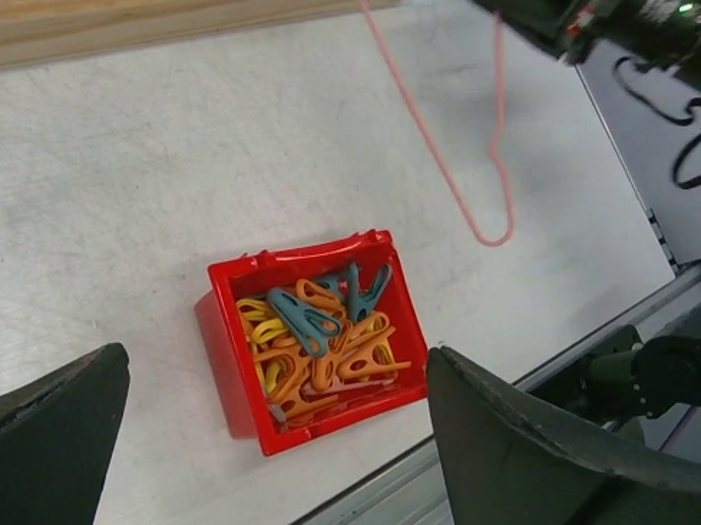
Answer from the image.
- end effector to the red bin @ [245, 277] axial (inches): 6
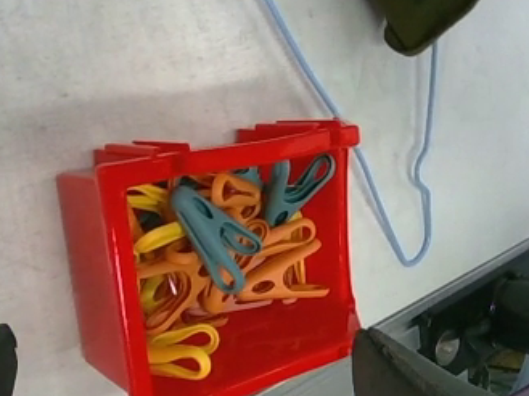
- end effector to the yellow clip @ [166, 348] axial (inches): 3
